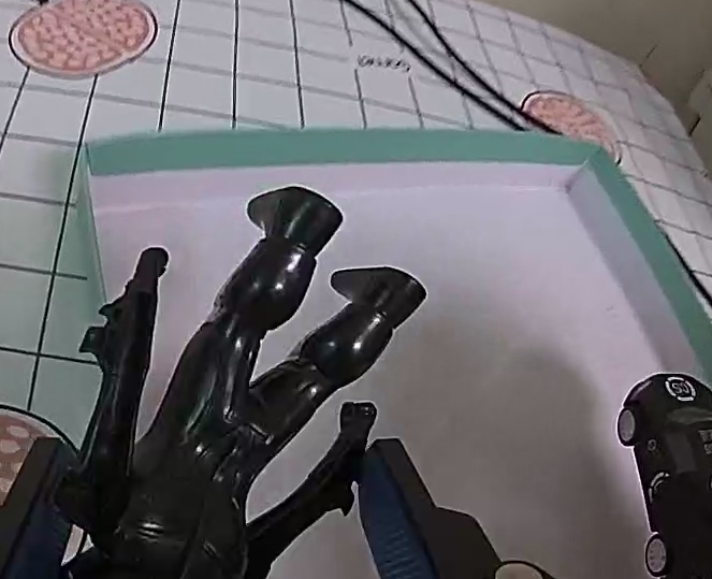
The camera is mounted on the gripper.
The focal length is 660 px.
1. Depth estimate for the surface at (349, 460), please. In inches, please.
4.6 in
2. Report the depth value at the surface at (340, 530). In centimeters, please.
17.6 cm
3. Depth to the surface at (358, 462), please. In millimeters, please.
116 mm
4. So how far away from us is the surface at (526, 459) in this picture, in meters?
0.213 m
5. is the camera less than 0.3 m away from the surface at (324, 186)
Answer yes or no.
yes
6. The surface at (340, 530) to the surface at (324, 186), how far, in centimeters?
12.3 cm
